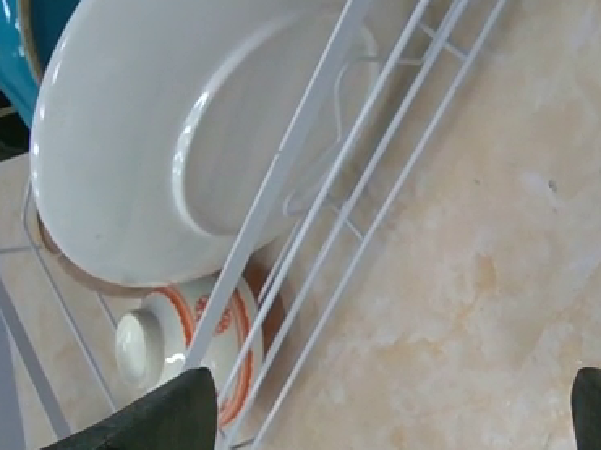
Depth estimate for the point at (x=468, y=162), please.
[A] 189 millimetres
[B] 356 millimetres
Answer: [B]
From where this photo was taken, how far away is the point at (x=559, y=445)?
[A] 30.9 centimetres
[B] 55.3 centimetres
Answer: [A]
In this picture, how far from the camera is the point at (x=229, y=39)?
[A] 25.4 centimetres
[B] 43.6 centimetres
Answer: [A]
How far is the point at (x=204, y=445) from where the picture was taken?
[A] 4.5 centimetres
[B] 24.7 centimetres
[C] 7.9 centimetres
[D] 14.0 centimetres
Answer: [D]
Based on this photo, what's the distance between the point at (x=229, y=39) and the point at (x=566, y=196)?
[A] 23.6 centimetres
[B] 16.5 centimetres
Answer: [B]
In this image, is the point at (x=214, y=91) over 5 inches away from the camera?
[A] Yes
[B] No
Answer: [A]
